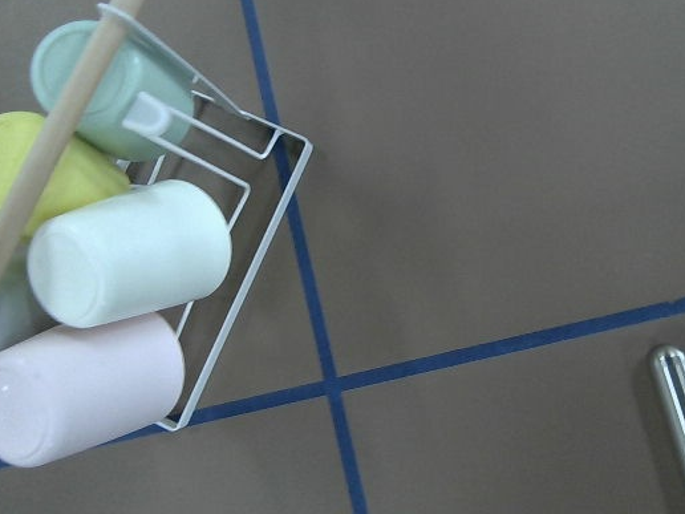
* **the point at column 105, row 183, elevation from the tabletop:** 4.8 inches.
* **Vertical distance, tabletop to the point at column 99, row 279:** 6.3 inches.
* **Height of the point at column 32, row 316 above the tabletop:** 5.2 inches.
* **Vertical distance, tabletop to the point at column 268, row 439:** 0.0 inches.
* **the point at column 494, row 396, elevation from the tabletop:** 0.0 inches.
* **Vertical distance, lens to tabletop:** 17.1 inches.
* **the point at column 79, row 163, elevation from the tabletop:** 5.4 inches.
